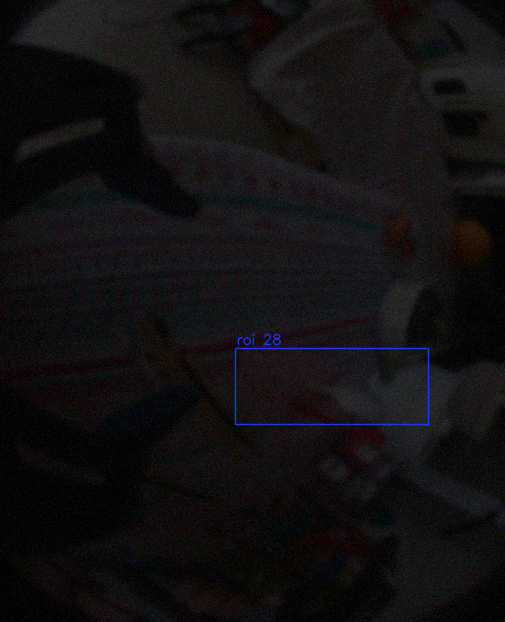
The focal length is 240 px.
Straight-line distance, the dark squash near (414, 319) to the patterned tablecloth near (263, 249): 274 mm.
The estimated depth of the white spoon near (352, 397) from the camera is 214 mm.
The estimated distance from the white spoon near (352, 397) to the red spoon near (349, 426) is 40 mm.
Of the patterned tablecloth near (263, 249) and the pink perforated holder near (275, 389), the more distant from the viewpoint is the patterned tablecloth.
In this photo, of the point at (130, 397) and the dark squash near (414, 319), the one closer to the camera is the point at (130, 397).
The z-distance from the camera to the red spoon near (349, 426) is 220 mm.
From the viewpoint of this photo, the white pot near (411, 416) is 319 mm away.
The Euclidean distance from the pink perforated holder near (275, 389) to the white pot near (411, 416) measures 296 mm.
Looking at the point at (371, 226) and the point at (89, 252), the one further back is the point at (371, 226).
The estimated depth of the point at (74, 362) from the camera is 174 mm.
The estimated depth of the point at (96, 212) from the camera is 165 mm.
